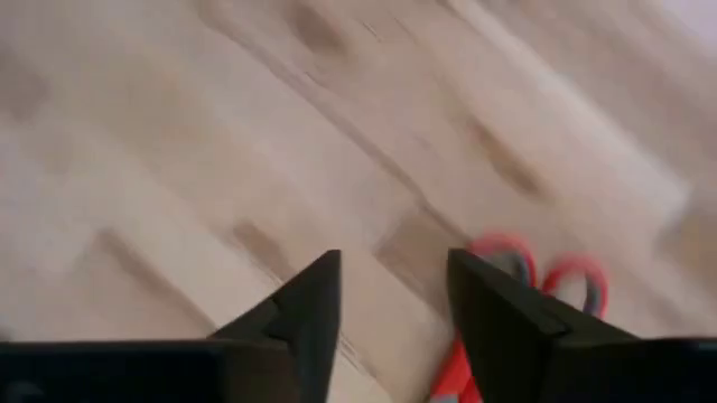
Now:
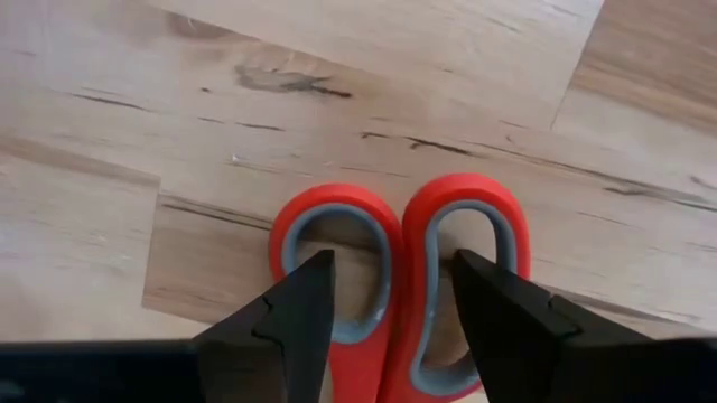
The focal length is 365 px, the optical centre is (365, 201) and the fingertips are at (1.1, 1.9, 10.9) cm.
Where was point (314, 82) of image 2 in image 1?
[513, 167]
